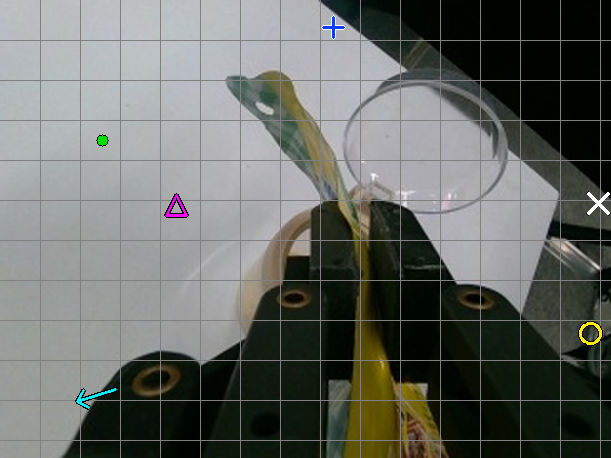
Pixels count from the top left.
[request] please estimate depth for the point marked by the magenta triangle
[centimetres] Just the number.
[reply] 30.7
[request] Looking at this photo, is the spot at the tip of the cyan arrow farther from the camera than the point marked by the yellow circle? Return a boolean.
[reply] false
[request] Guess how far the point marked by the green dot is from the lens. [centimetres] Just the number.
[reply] 30.7
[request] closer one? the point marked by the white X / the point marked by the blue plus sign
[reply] point marked by the blue plus sign
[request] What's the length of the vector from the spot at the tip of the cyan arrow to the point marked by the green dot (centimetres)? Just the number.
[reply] 17.8
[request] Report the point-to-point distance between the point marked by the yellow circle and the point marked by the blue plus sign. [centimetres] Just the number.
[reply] 136.4
